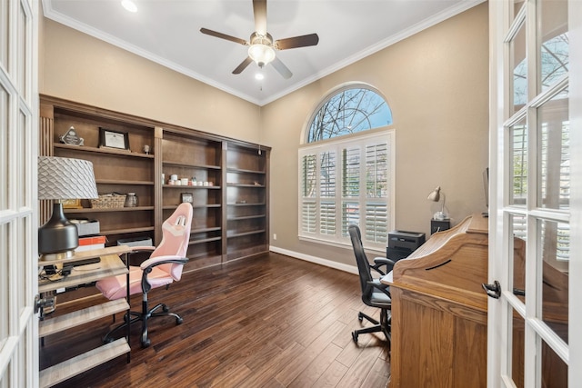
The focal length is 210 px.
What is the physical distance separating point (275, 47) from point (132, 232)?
10.4 feet

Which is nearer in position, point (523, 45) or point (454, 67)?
point (523, 45)

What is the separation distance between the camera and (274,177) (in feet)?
15.7

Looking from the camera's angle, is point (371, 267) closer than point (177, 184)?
Yes

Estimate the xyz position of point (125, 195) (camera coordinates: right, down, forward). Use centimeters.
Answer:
(-235, 3, 297)

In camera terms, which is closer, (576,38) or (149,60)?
(576,38)

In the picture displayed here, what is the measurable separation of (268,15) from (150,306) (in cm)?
375

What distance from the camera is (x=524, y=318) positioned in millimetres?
731

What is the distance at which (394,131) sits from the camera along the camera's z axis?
3084mm

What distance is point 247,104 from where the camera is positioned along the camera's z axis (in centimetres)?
476

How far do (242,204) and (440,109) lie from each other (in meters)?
3.65

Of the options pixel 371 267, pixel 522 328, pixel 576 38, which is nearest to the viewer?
pixel 576 38

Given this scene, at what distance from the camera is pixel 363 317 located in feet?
7.11

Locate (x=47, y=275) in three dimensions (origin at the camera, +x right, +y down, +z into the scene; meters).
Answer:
(-1.63, 0.55, 1.41)

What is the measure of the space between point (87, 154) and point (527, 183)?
4.11m

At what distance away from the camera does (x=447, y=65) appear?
2.67 meters

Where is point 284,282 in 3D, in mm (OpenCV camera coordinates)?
(-102, 1317, 3141)

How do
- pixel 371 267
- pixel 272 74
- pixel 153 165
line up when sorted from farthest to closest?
pixel 272 74, pixel 153 165, pixel 371 267

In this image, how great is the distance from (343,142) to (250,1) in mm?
2262

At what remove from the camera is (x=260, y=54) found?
7.65ft

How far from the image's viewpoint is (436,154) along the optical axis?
2756mm

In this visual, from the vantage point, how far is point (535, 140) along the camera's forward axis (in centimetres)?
72

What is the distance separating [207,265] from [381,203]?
3.14m
